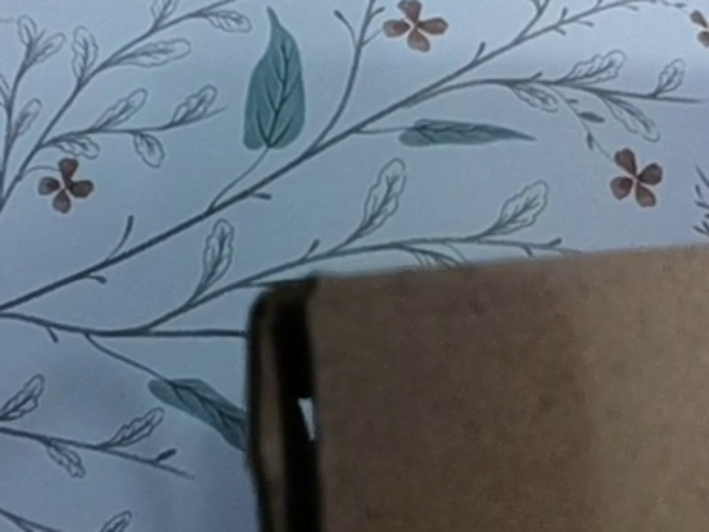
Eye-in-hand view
Question: Which lies at the greater depth: the point at x=565, y=49 or the point at x=661, y=427?
Answer: The point at x=565, y=49.

Question: Camera-to-point at x=629, y=68 range?
Answer: ~14.4 centimetres.

Question: What's the camera depth reading for the point at x=115, y=279?
Answer: ~12.7 centimetres.

Question: From the camera, how far is the point at x=563, y=27?
Answer: ~14.5 centimetres.

Question: How far is the point at x=649, y=143 from where the picture was taken?
Answer: ~14.0 centimetres.

Question: Less than 31 centimetres from the camera: is that where the point at x=138, y=138 is?
Answer: Yep.

